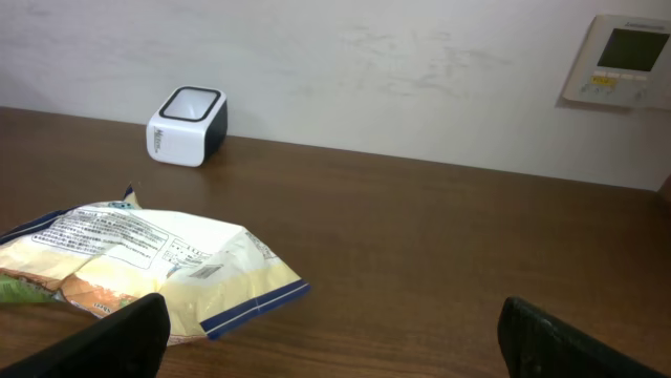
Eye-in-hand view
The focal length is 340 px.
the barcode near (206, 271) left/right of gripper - Left
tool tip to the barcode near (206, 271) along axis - 13.3 centimetres
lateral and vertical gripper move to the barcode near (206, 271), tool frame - Left: 9.6 centimetres and down: 9.2 centimetres
